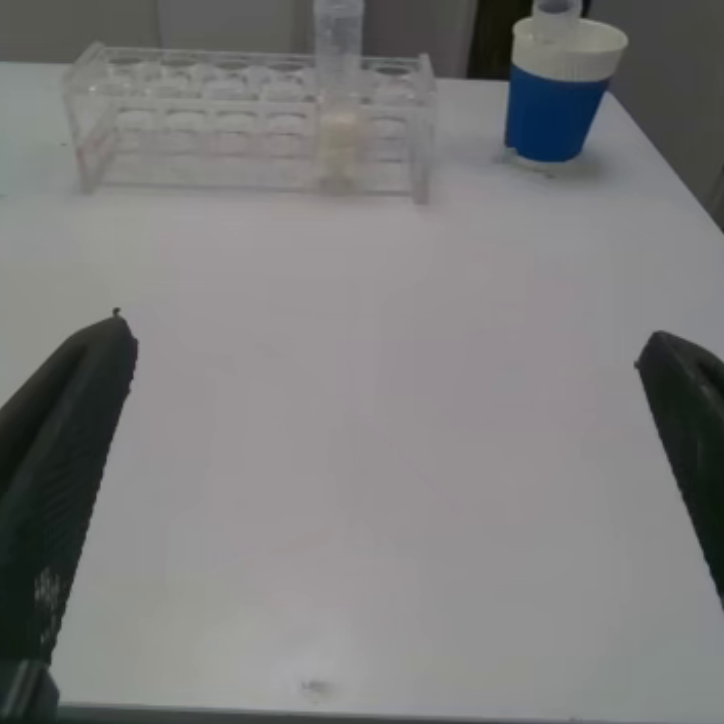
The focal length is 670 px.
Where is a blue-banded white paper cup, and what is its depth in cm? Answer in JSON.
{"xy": [562, 72], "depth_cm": 44.6}
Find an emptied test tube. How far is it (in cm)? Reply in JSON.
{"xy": [333, 152], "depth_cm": 44.8}
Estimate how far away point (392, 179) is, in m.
0.473
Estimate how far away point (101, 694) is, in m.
0.214
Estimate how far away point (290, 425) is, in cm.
30.3
